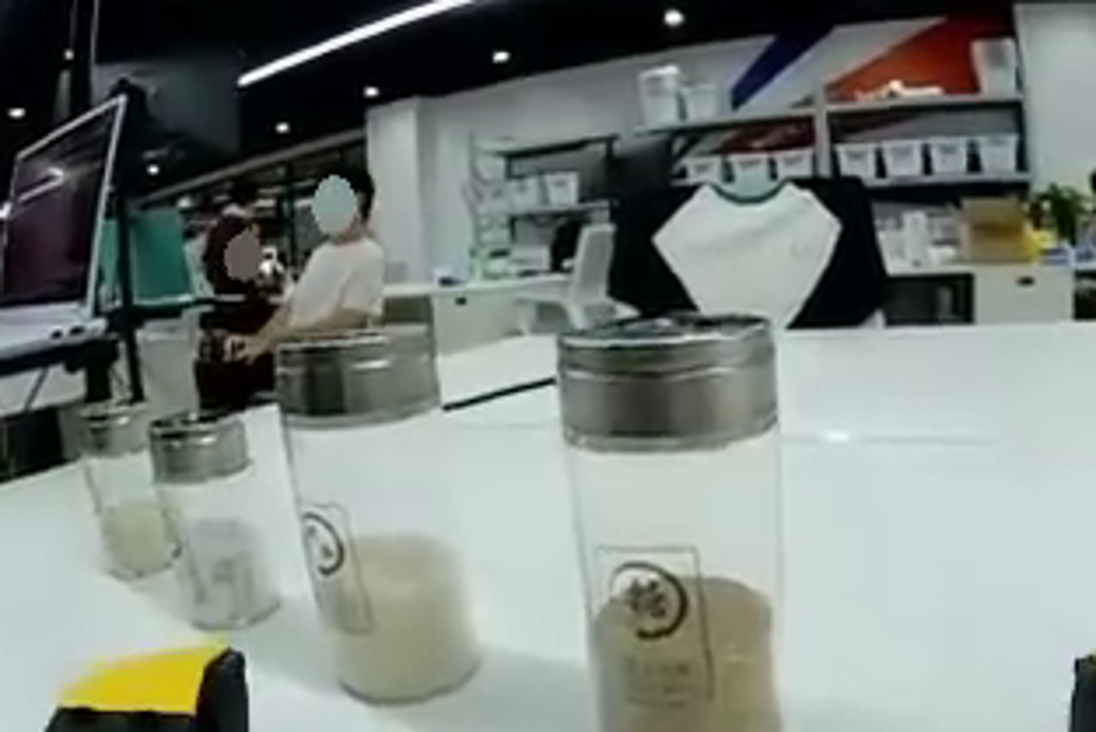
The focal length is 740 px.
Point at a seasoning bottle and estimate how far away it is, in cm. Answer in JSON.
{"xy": [670, 401], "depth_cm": 16.2}
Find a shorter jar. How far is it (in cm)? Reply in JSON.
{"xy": [201, 464], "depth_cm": 25.1}
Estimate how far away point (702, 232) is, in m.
1.27
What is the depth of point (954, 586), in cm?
26.9
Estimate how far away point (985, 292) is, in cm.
252.9
